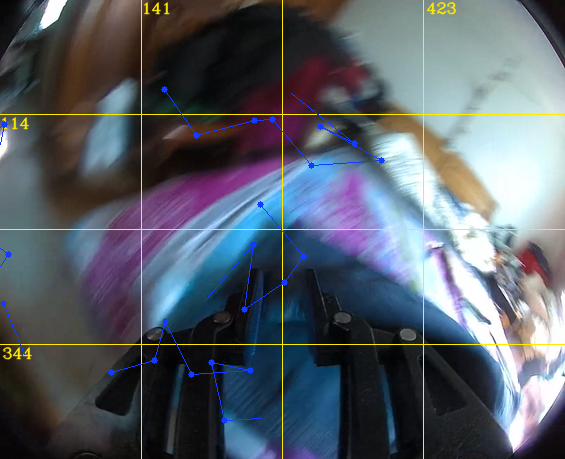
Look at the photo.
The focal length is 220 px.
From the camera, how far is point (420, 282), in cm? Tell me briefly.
Roughly 43.5 cm.
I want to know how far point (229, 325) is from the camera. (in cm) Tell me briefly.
Looks like 7.0 cm.
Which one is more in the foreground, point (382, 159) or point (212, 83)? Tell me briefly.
Point (212, 83) is in front.
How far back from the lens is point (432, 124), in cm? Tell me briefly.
Roughly 133.6 cm.
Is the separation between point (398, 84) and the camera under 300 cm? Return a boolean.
true
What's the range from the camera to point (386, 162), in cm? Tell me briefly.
Depth: 105.1 cm.
